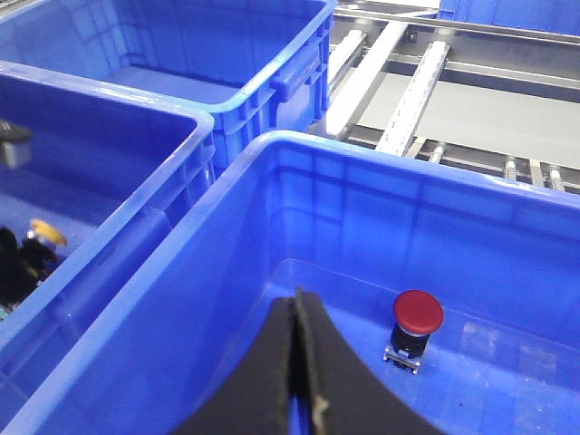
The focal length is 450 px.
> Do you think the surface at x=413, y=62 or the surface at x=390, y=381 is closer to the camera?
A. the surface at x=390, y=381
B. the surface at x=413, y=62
A
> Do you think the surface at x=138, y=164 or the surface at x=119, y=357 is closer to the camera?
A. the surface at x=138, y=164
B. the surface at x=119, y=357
B
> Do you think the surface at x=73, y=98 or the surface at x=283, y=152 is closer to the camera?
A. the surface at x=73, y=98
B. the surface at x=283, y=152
B
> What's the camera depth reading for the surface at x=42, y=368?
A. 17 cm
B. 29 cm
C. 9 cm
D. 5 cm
B
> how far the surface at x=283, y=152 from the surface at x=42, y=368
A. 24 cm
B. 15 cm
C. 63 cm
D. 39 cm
A
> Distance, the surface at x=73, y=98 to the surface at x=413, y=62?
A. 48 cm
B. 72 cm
B
